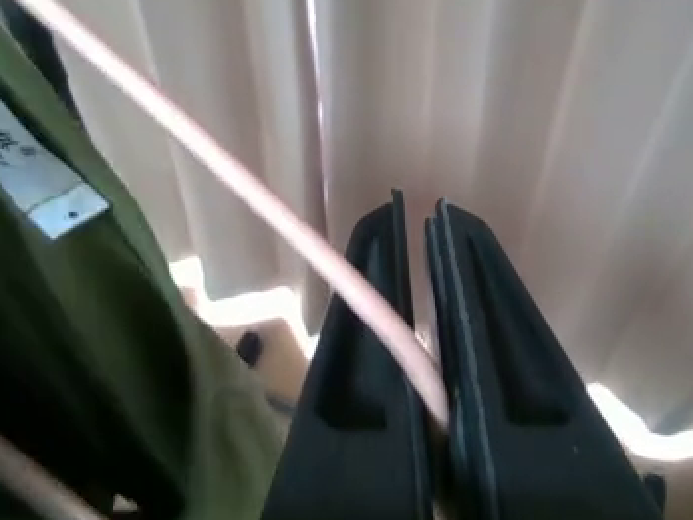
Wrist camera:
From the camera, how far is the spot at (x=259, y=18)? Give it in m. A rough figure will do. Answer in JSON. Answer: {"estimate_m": 0.68}
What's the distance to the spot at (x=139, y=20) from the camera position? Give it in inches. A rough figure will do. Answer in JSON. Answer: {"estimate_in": 28}
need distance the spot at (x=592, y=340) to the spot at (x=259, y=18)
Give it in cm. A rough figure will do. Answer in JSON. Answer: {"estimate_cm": 70}
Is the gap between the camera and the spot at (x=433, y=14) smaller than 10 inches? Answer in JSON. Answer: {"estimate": false}
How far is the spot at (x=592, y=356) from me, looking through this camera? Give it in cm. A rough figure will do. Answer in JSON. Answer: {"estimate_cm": 105}
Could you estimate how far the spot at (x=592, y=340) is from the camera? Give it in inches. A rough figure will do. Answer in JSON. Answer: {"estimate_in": 40}
